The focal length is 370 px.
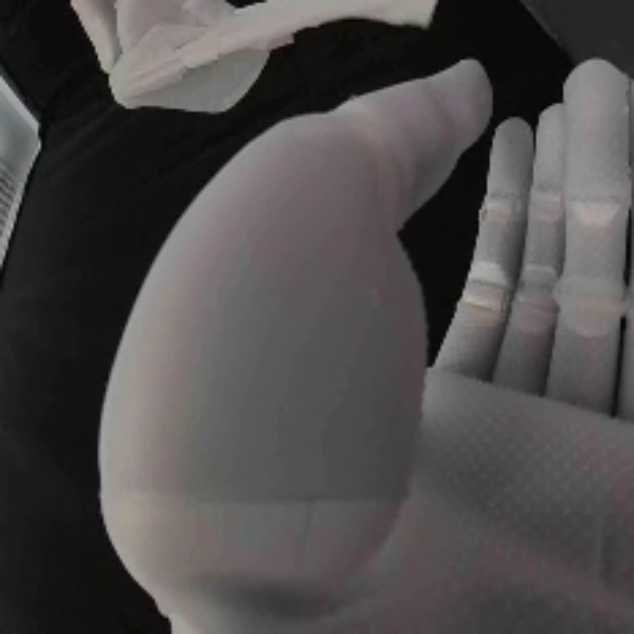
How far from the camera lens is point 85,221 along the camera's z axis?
1.027 m

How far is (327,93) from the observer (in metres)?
0.774

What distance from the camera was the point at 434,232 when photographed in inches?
22.65

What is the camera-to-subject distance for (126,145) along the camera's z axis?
41.67 inches

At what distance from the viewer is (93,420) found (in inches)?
31.10

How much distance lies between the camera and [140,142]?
40.54 inches

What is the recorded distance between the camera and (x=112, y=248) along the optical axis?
0.928m

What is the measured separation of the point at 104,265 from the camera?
92.2 centimetres

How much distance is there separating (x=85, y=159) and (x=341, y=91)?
0.960m

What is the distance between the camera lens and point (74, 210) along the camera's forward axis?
1.076m

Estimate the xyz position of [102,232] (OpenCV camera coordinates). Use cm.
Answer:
(-61.2, -15.6, 97.2)

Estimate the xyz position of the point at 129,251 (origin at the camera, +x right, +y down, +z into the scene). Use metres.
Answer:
(-0.478, -0.109, 0.895)

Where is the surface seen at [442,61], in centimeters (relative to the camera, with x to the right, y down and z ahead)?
(25.7, -43.5, 67.1)

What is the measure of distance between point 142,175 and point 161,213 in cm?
16.8
